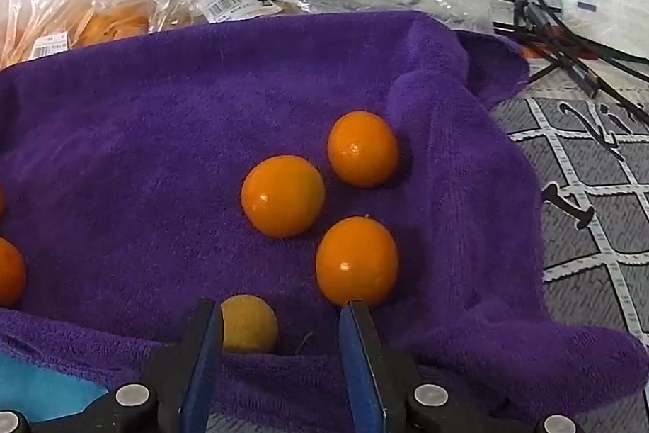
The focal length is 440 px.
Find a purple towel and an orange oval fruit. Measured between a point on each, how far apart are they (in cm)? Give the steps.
Purple towel: pixel (121, 152), depth ≈ 24.4 cm
Orange oval fruit: pixel (282, 190), depth ≈ 17.1 cm
Difference in the image plane ≈ 9.8 cm
Depth difference = 24.4 − 17.1 = 7.3 cm
Total distance = √(difference in the image plane² + depth difference²) = √(9.8² + 7.3²) = 12.2 cm
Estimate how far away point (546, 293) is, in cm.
14.3
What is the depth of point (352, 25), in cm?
23.8
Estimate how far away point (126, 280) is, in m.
0.186
